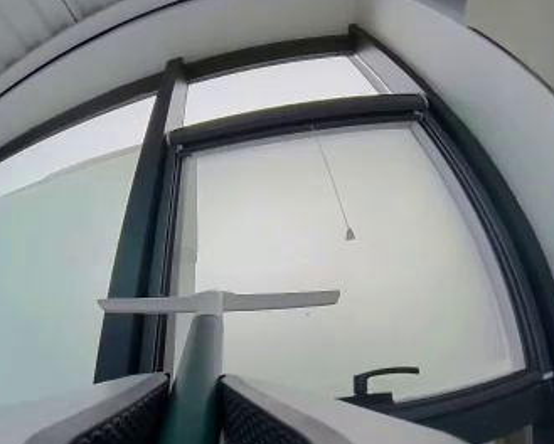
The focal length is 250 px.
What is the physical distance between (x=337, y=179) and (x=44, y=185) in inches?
46.51

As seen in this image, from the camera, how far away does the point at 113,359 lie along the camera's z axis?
0.357 meters

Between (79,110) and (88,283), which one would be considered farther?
(79,110)

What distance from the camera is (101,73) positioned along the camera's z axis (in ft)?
3.549

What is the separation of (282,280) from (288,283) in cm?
1.7

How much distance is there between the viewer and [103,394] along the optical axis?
0.056 meters

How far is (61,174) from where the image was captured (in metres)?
0.865

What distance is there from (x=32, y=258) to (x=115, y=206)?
375 millimetres

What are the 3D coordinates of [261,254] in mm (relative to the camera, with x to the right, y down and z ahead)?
(-34, 77, 604)

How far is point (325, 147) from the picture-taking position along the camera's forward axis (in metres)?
0.806

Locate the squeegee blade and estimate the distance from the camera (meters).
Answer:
(218, 303), 0.154 meters

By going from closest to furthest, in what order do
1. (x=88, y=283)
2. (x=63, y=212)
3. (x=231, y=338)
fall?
(x=231, y=338)
(x=88, y=283)
(x=63, y=212)

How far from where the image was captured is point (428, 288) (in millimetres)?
544

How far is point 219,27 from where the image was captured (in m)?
1.090

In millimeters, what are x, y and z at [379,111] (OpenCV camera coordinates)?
(312, -325, 759)

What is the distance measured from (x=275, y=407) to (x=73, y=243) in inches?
33.81

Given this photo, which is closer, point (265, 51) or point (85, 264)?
point (85, 264)

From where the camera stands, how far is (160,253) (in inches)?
20.51
